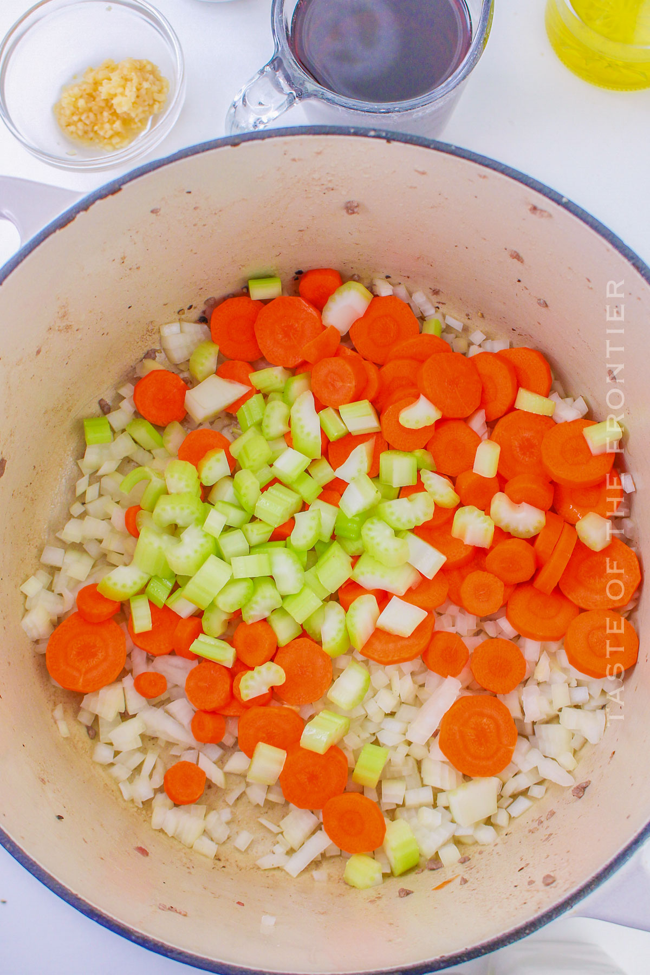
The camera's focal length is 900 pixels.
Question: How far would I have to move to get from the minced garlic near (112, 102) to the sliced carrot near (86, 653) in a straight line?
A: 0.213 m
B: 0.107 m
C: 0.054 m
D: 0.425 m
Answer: A

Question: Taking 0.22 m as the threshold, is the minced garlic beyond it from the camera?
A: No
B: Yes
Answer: B

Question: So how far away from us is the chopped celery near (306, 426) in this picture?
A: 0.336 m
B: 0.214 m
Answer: A

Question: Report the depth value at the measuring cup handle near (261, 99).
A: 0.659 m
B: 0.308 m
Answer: B

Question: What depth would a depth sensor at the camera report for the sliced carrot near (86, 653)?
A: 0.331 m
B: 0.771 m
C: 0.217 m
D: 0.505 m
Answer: A

